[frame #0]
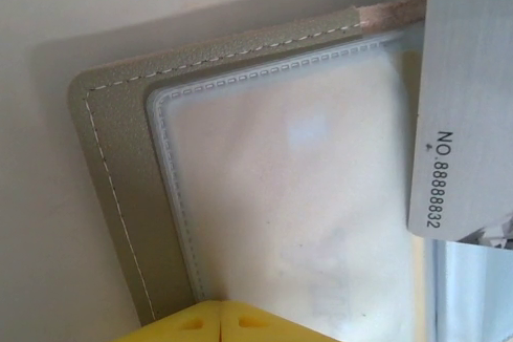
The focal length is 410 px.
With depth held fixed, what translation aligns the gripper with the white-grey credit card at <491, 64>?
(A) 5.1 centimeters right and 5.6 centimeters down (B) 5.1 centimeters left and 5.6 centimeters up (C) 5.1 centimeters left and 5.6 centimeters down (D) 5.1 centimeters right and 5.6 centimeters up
D
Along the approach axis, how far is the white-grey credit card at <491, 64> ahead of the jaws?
0.9 centimeters
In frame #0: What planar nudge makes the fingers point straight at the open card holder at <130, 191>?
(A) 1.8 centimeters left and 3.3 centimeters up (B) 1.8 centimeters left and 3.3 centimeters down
A
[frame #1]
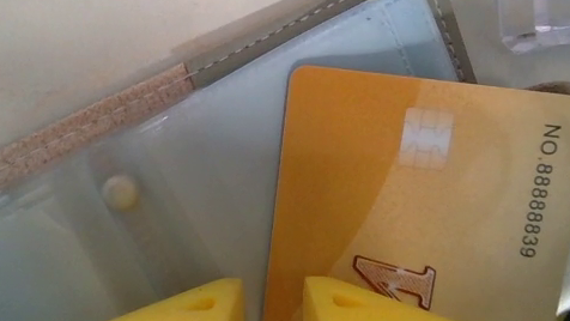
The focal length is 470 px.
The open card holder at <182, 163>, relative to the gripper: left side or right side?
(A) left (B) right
A
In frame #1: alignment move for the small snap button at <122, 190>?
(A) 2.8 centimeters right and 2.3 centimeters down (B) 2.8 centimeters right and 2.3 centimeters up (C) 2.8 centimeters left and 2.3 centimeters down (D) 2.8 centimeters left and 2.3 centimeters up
D
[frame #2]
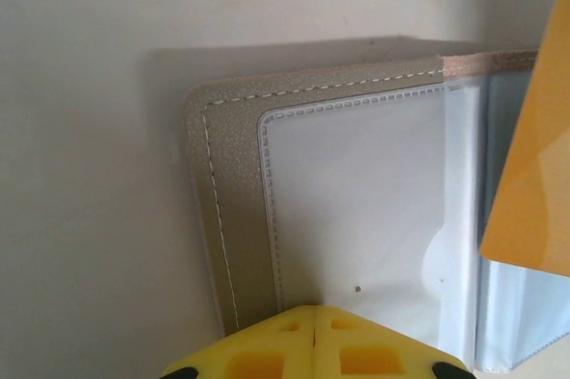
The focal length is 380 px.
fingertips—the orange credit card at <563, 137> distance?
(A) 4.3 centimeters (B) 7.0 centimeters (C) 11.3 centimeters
B
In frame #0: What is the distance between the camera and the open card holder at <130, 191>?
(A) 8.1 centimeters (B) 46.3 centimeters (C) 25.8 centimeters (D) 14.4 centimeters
A
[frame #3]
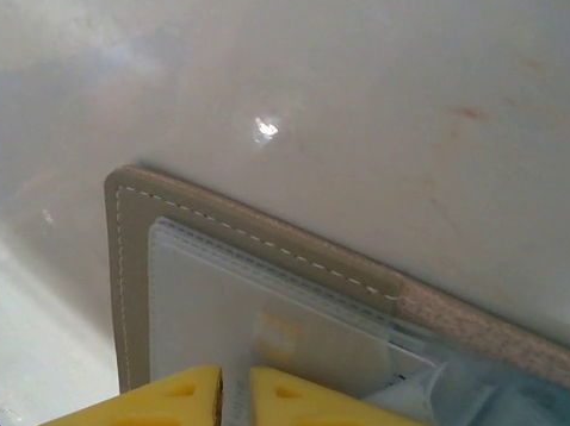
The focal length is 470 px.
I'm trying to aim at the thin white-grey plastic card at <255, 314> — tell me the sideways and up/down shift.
0.4 centimeters right and 1.4 centimeters up
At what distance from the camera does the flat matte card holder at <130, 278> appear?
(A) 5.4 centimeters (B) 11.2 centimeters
B
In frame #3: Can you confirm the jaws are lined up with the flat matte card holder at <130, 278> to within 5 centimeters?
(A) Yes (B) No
A
